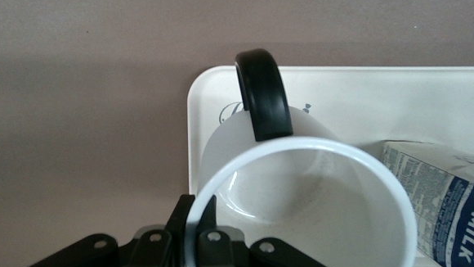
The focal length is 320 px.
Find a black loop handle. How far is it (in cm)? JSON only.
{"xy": [262, 95], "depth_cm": 12.7}
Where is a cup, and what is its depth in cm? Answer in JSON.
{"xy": [303, 224], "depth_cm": 19.7}
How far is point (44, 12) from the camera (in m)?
0.291
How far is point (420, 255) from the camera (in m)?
0.333
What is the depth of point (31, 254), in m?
0.343
